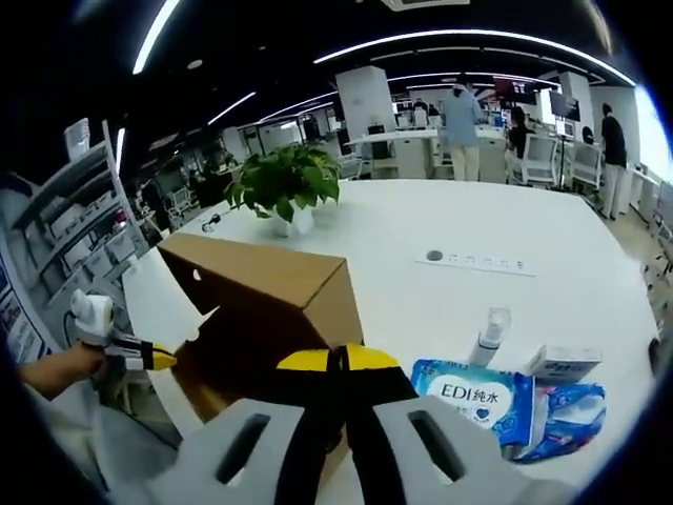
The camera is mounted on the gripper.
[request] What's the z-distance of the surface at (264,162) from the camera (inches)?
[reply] The surface at (264,162) sits about 21.6 inches away.
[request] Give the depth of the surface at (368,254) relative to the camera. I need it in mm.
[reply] 549 millimeters from the camera.
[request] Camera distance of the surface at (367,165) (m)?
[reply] Approximately 4.185 meters.
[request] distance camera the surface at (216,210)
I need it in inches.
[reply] 55.4 inches.
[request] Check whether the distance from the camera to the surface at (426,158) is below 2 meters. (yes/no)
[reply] no
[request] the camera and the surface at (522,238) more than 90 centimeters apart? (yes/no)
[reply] no
